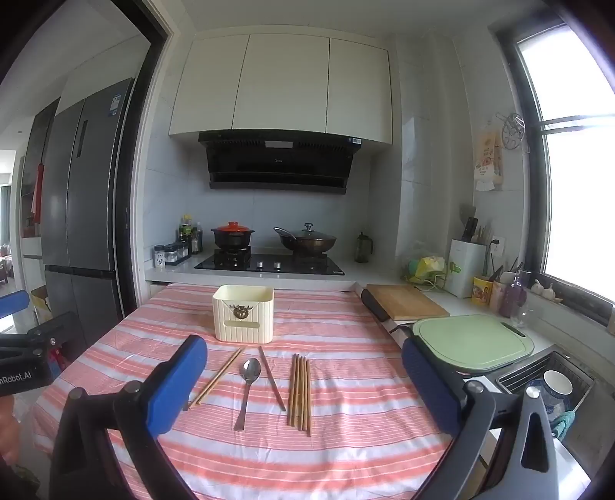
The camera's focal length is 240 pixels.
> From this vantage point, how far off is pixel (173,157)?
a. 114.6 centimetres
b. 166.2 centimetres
a. 114.6 centimetres
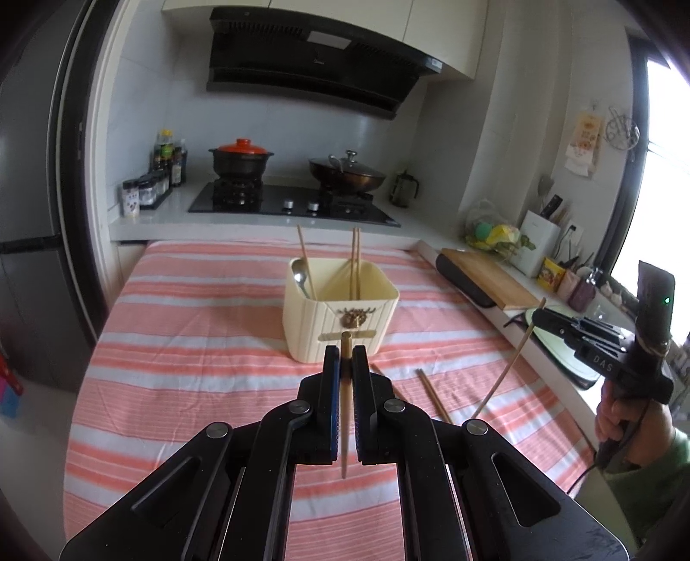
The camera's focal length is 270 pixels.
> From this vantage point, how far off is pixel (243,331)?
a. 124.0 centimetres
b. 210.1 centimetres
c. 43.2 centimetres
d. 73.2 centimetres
c. 43.2 centimetres
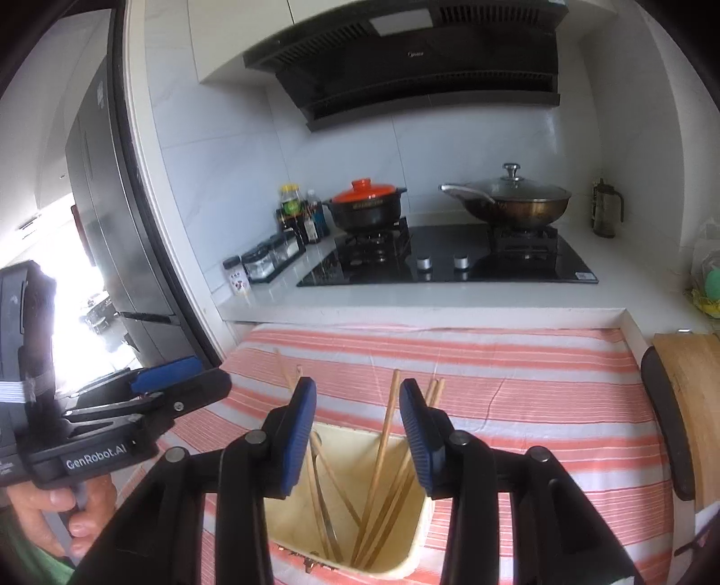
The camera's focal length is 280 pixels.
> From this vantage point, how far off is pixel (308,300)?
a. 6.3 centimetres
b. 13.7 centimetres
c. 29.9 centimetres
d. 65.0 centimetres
d. 65.0 centimetres
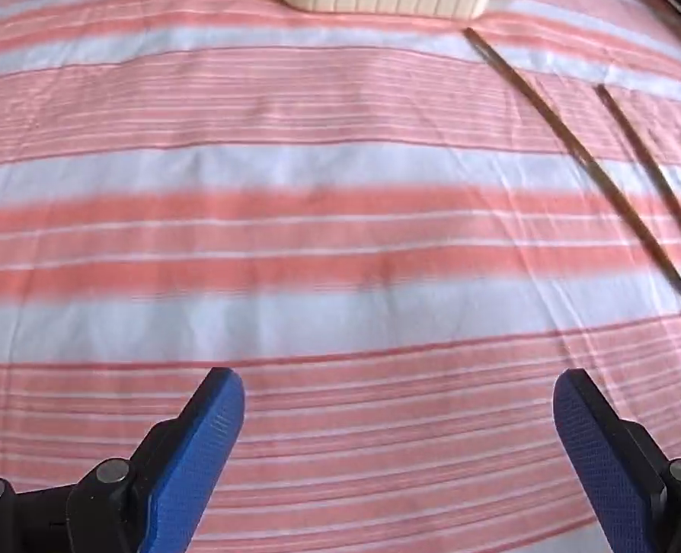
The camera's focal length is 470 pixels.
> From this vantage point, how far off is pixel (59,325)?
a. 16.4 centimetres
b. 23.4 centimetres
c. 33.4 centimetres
a. 16.4 centimetres
